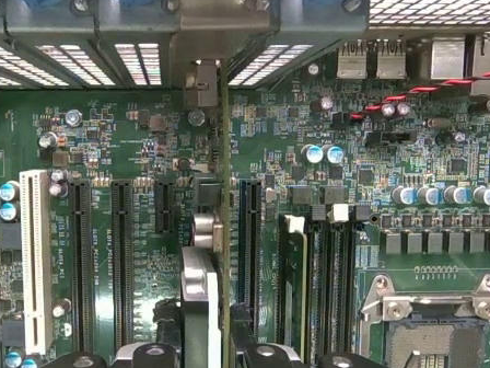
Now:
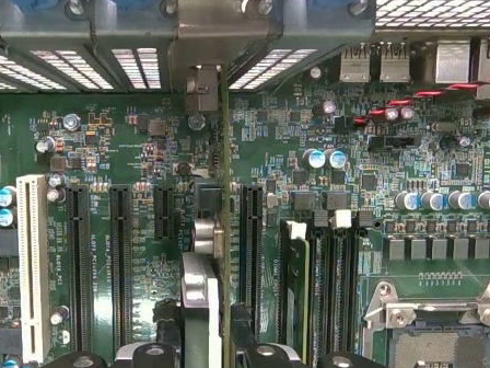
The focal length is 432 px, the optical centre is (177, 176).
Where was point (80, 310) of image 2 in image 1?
[82, 303]
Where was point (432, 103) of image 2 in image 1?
[428, 99]
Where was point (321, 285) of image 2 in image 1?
[318, 278]
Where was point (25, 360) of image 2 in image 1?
[28, 352]
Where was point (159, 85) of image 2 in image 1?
[159, 81]
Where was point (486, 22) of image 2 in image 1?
[479, 19]
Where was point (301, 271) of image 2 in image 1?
[299, 264]
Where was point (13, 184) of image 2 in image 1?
[16, 179]
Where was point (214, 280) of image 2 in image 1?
[214, 274]
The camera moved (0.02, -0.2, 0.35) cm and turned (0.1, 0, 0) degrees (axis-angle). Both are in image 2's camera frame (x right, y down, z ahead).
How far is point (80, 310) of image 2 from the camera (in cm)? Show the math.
In image 1: (82, 303)
Lens distortion: small
Without the rotation = (82, 303) rotated by (-0.1, 0, 0) degrees = (82, 304)
Parallax in y = 304 - 310 = -6 px, too small to triangulate
Depth by eye: about 20.6 cm
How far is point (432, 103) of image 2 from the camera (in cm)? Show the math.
In image 1: (428, 99)
Lens distortion: small
Without the rotation = (428, 99) rotated by (-0.1, 0, 0) degrees = (428, 100)
Parallax in x = 428 - 432 = -4 px, too small to triangulate
Depth by eye: about 20.2 cm
